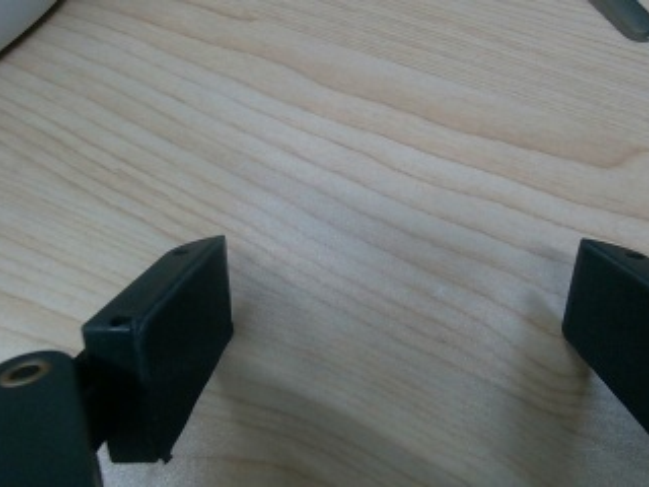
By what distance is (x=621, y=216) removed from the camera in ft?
0.366

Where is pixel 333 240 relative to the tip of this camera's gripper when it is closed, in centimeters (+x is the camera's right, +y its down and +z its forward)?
(-1.4, -0.7, 0.3)

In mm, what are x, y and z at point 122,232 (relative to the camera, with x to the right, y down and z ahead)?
(-53, -3, 120)

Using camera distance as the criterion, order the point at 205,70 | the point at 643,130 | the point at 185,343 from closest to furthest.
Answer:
the point at 185,343
the point at 643,130
the point at 205,70

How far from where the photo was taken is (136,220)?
0.121m

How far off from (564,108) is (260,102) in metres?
0.094

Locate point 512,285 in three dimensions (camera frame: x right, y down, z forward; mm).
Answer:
(46, 10, 105)

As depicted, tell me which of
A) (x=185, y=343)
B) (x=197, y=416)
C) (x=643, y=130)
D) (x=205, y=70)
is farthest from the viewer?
(x=205, y=70)

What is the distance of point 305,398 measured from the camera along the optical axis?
0.317ft

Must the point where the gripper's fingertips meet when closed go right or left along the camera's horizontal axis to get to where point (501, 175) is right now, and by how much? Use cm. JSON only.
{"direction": "right", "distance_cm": 3.3}

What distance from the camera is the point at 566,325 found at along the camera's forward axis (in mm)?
97

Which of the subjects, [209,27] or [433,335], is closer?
[433,335]

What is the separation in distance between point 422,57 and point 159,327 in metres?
0.122

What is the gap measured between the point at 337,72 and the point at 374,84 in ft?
0.043

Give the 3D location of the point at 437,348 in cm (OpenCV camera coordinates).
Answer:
(2.6, 2.4, 9.9)

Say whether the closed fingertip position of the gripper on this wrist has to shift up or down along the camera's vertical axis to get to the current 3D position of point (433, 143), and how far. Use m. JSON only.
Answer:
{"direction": "up", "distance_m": 0.036}

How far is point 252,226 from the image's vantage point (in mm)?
118

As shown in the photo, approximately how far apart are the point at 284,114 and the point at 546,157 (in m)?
0.078

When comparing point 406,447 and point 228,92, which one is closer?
point 406,447

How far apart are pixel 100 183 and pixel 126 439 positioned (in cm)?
8.5

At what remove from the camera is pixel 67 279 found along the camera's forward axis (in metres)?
0.115

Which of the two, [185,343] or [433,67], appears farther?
[433,67]

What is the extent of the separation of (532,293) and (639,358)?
36 millimetres

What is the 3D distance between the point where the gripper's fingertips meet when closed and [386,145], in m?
0.039

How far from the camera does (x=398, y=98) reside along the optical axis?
0.446 ft

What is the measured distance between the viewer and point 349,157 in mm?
127

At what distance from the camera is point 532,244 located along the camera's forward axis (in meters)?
0.110
